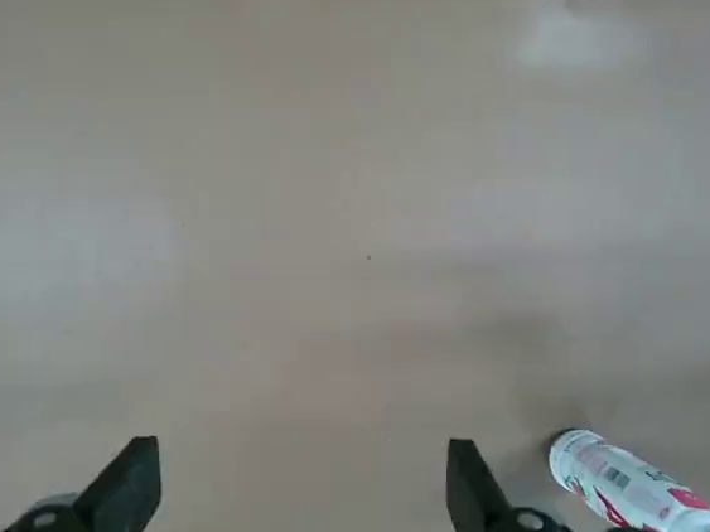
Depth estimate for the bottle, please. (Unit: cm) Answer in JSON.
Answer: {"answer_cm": 43.4}
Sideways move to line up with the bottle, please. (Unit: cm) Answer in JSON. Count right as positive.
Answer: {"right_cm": 26.4}
